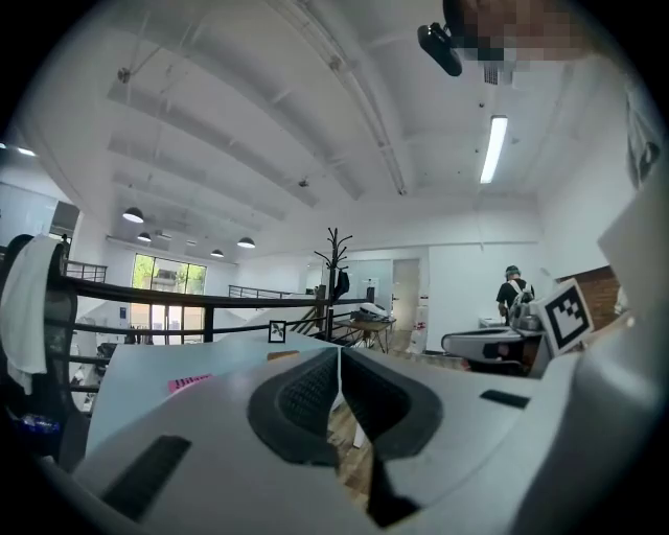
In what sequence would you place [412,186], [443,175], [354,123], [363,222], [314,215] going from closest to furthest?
1. [354,123]
2. [443,175]
3. [412,186]
4. [363,222]
5. [314,215]

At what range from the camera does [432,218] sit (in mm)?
2928

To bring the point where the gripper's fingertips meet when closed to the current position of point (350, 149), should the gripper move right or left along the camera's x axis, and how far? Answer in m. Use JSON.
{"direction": "right", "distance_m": 0.256}

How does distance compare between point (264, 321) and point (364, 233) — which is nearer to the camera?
point (264, 321)

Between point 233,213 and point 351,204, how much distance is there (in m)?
4.022

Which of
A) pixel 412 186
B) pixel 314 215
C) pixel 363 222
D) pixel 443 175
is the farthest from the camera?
pixel 314 215

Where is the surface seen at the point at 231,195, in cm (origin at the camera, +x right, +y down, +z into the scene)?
(-296.7, -205.0, 372.7)

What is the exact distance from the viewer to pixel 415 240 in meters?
3.047

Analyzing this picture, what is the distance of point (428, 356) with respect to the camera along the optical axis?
8.153 feet

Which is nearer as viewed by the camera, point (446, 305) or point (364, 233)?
point (446, 305)

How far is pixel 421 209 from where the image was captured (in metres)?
3.071

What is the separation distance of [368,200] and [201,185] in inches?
174.62

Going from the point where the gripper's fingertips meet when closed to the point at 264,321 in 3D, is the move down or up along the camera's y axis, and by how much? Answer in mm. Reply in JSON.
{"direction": "down", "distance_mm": 935}

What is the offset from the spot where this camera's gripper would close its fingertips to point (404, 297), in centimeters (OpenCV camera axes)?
(214.8, 87.8, 465.6)

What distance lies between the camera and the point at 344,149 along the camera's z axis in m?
2.561

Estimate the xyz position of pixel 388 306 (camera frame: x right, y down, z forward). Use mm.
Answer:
(1628, 1214, 4746)

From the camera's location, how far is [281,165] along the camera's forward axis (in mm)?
3079

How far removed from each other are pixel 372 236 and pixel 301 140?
8.035 feet

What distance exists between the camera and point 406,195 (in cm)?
331.5

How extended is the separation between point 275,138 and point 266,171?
3.280ft

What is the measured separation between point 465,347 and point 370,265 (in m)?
5.166

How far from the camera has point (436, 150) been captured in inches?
80.97

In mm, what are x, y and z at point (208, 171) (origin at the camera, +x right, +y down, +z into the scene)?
(-3152, -2380, 2866)

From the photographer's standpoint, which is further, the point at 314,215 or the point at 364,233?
the point at 314,215

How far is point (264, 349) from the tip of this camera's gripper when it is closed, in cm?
93.6

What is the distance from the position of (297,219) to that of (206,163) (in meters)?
3.030

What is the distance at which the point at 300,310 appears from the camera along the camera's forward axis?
357.0cm
